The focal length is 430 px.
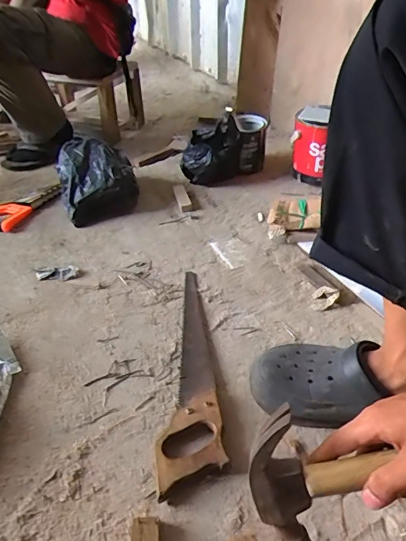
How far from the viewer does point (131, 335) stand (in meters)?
0.741

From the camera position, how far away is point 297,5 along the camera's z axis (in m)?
1.241

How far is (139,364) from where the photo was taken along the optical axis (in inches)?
27.48

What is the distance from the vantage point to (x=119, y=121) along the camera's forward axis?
1.539m

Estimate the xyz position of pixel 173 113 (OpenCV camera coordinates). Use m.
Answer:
(-0.113, -0.600, 1.663)

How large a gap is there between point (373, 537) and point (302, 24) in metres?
1.226

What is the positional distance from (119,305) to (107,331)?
2.64 inches

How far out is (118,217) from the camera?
1022 mm

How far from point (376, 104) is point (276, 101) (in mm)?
1064

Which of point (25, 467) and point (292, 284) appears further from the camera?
point (292, 284)

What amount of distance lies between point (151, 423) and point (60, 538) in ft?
0.574

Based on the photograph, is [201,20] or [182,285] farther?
[201,20]

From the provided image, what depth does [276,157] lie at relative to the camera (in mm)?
1299

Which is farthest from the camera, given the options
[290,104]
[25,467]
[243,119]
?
[290,104]

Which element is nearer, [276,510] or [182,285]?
[276,510]

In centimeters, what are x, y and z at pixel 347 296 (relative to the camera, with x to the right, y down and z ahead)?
(26.6, 4.8, 79.9)

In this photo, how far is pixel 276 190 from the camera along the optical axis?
1.129m

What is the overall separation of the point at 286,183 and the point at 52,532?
36.16 inches

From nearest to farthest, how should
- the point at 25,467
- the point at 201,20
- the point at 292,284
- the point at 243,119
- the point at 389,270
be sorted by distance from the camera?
the point at 389,270 → the point at 25,467 → the point at 292,284 → the point at 243,119 → the point at 201,20

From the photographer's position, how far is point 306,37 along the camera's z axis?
3.956 feet

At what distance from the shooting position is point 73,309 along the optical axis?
79.3 cm

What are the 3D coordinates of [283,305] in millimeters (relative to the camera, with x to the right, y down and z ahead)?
(147, 65, 794)

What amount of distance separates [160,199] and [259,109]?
62.6 centimetres
